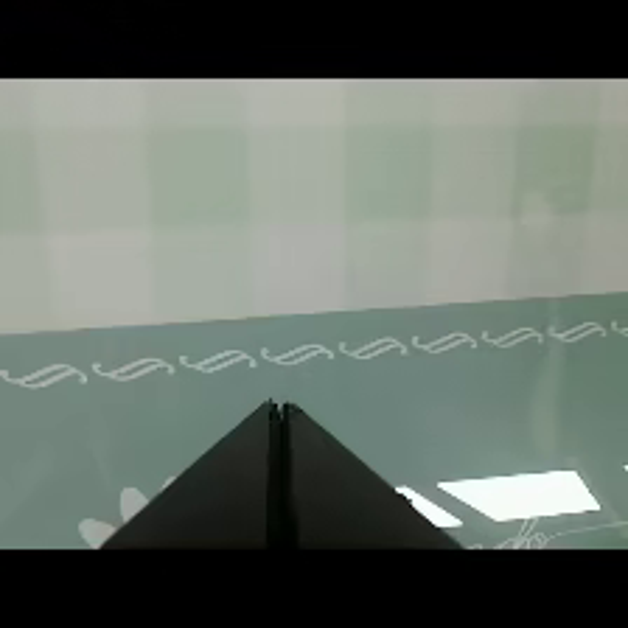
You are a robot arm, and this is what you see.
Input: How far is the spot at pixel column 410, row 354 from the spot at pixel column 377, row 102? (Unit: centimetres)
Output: 11.1
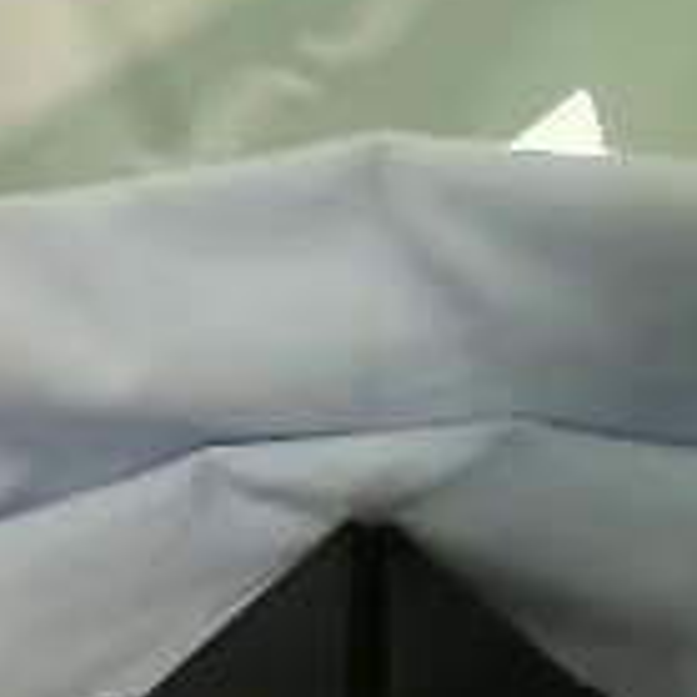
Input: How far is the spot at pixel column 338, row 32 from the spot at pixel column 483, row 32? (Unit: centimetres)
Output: 3.3
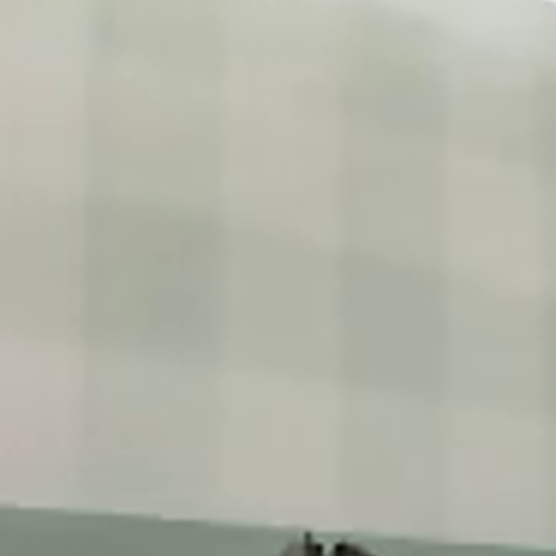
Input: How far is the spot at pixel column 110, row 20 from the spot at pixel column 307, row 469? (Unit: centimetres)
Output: 12.7
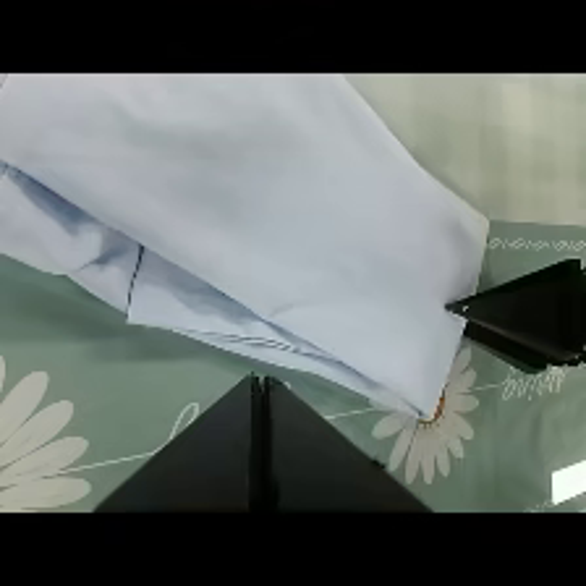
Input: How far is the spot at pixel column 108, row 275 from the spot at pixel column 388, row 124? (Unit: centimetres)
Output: 23.3
